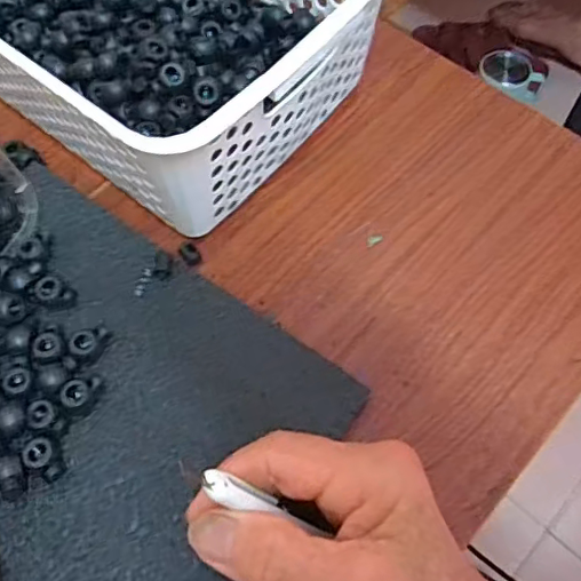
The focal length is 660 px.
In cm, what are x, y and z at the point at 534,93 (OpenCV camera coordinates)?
(30.7, -24.9, 82.6)

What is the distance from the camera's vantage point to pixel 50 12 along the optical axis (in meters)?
0.43

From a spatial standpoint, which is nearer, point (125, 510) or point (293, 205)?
point (125, 510)

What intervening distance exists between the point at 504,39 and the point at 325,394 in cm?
90.5

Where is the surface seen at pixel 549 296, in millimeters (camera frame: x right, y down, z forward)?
(145, 3, 382)

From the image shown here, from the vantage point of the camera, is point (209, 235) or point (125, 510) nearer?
point (125, 510)

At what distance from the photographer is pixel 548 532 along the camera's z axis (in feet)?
2.71

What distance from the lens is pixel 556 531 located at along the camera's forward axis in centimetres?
82.6

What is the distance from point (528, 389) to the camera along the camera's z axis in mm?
359

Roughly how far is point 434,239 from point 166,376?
0.17 meters

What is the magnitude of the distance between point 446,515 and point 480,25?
0.96 metres

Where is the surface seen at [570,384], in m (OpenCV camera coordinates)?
(0.146, 0.048, 0.363)

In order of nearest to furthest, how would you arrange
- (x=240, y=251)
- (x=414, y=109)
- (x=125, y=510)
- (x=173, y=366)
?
(x=125, y=510)
(x=173, y=366)
(x=240, y=251)
(x=414, y=109)

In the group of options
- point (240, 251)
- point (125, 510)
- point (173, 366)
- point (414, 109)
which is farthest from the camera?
point (414, 109)

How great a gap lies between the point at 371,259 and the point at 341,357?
0.06 meters

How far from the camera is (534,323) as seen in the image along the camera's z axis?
37.7 cm

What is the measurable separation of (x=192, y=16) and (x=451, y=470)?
0.30m

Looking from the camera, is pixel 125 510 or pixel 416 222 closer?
pixel 125 510

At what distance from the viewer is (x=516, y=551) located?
0.81 metres

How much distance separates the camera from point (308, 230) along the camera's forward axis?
39.8 centimetres

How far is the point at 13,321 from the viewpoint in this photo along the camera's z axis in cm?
34.7

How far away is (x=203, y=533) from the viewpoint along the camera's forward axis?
237mm

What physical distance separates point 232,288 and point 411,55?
21.2 centimetres
